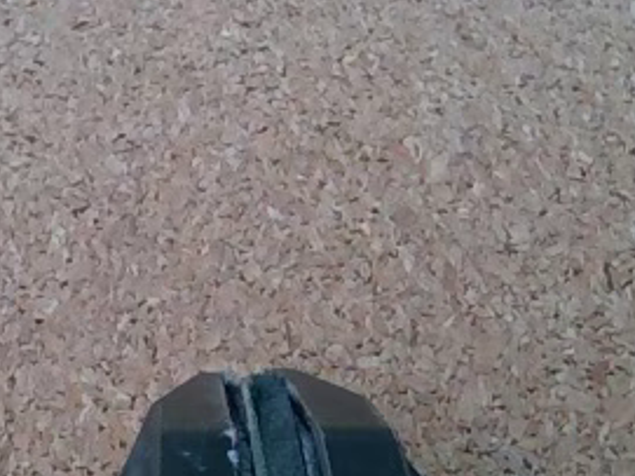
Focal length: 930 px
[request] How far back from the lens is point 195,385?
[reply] About 9.4 cm
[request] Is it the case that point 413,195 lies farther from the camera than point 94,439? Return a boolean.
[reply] True
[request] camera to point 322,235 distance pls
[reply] About 12.3 cm
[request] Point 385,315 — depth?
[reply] About 11.6 cm
